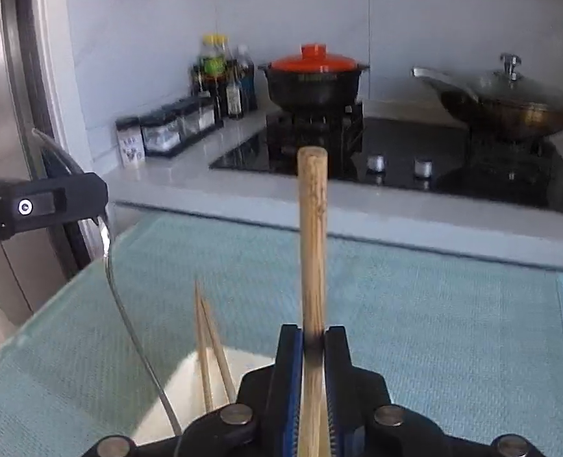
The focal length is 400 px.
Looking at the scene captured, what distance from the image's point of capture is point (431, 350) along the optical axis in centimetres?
42.9

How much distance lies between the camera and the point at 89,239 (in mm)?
842

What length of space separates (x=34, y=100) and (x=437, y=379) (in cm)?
86.0

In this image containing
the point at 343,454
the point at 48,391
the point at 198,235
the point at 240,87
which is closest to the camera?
the point at 343,454

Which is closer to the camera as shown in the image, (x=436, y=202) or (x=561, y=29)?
(x=436, y=202)

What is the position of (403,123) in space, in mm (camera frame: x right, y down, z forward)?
(317, -276, 986)

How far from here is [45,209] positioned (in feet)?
0.441

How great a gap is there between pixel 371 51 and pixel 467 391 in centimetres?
92.3

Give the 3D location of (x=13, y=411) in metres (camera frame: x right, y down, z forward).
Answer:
(-0.334, 0.221, 0.371)

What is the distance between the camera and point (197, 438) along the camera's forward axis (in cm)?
6.8

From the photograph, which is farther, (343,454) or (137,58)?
(137,58)

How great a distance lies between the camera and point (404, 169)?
2.371 feet

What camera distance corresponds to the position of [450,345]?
1.411 ft

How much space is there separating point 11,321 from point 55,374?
148.1 cm

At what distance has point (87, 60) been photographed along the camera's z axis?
2.369 ft

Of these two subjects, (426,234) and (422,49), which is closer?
(426,234)

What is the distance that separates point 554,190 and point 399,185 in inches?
12.20

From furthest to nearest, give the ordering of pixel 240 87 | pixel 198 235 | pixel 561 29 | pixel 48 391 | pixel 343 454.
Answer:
1. pixel 240 87
2. pixel 561 29
3. pixel 198 235
4. pixel 48 391
5. pixel 343 454

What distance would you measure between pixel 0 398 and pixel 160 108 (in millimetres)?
802

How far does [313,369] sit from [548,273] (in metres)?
0.551

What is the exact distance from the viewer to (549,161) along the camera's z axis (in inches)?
25.42

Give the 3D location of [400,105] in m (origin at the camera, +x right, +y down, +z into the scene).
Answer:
(0.330, -0.346, 1.045)

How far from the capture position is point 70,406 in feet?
1.270
